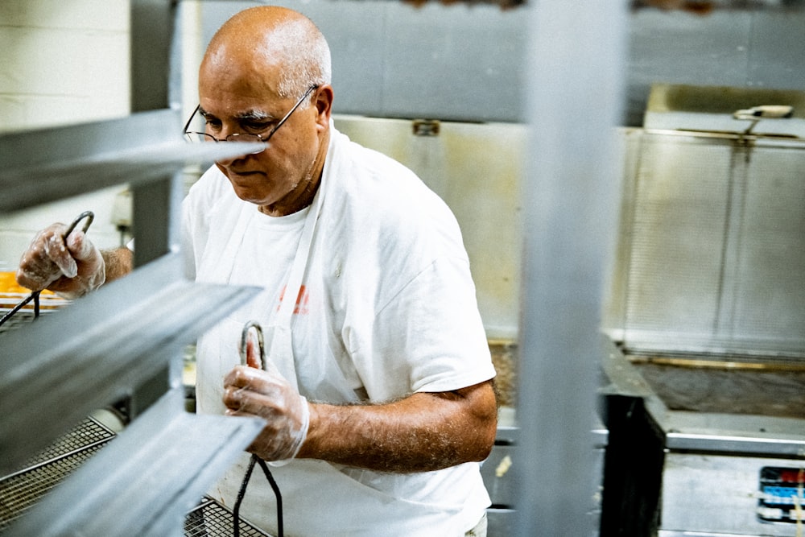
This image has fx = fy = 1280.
For my lab report, what is the width of the clear plastic glove @ x=269, y=408 in centimetres? Return JSON.
=> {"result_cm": 13}
Which is the more faraway one, the clear plastic glove @ x=269, y=408 or the eyeglasses @ x=241, y=135? Return JSON.
=> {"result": "eyeglasses"}
